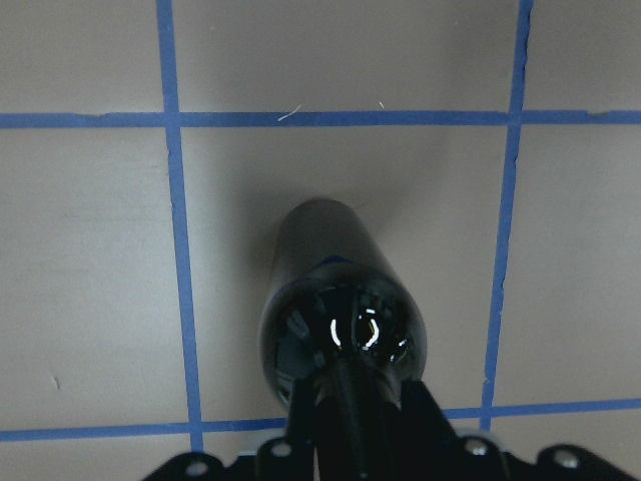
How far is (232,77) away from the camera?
12.25 inches

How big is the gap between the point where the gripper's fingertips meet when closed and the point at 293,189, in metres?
0.199

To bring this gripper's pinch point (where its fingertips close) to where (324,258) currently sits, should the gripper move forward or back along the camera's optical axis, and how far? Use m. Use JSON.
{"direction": "forward", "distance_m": 0.057}

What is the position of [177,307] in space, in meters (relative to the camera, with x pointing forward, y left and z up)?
(0.348, 0.110, -0.051)

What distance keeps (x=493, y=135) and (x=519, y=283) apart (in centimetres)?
11.7

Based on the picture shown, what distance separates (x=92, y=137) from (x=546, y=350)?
0.381 m

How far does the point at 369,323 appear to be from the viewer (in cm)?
18.1

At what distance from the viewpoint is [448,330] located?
368 millimetres

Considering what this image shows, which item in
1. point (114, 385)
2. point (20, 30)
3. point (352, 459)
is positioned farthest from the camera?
point (114, 385)

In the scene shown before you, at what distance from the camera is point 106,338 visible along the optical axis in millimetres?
350

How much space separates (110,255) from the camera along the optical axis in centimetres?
33.4

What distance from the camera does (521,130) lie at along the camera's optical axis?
33.4 centimetres

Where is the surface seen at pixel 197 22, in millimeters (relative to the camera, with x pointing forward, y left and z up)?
(301, 83, 141)

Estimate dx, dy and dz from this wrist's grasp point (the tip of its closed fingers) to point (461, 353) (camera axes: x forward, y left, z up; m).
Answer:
(0.214, -0.098, -0.033)

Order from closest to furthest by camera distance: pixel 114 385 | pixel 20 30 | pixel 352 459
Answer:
1. pixel 352 459
2. pixel 20 30
3. pixel 114 385

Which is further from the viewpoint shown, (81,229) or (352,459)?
(81,229)

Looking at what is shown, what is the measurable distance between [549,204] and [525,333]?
0.345ft

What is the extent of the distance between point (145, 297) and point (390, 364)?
0.754ft

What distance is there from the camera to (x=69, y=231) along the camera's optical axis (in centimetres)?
32.8

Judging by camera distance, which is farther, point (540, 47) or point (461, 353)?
point (461, 353)

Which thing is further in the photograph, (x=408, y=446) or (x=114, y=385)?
(x=114, y=385)

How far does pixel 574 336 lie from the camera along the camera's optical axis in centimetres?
37.8

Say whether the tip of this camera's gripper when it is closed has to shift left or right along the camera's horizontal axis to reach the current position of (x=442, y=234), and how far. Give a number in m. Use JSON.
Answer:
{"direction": "right", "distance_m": 0.076}

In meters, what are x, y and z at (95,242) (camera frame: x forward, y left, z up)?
(0.331, 0.164, -0.002)

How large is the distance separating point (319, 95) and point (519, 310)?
227 mm

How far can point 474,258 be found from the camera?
0.355 m

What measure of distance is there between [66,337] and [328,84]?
26.7 centimetres
